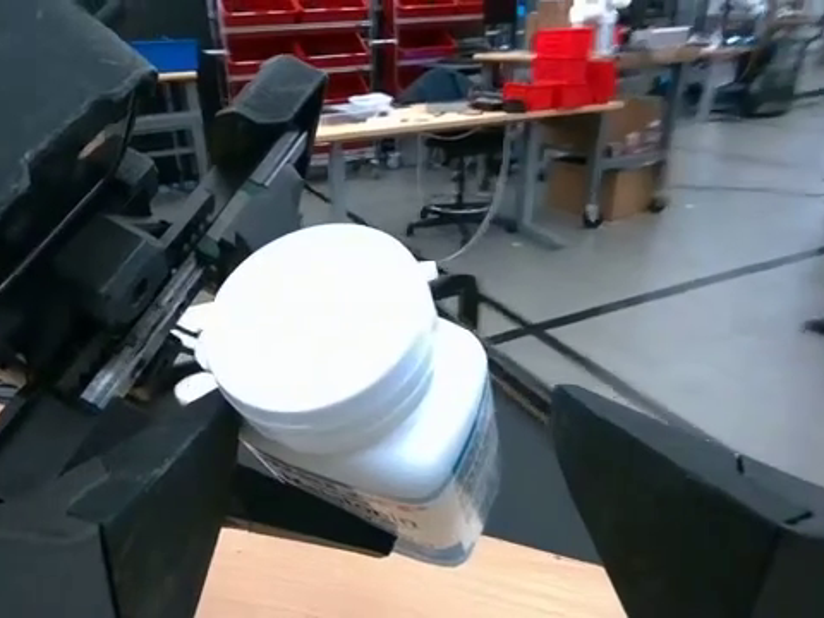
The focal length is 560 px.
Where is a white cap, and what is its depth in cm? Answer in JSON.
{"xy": [316, 349], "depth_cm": 9.4}
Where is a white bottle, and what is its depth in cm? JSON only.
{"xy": [351, 376], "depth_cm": 9.0}
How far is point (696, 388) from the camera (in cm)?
190.9
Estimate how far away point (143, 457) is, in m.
0.074
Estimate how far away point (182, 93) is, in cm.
399.4
